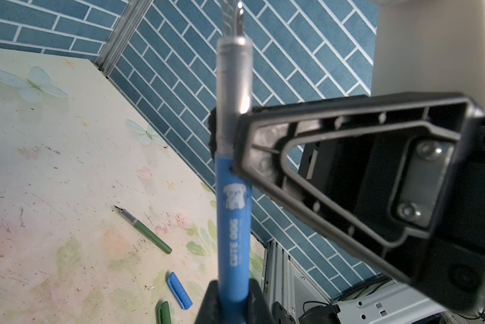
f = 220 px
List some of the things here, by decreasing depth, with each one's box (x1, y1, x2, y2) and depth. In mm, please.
1. green fountain pen: [114, 206, 172, 254], 389 mm
2. blue pen cap: [167, 272, 193, 310], 367 mm

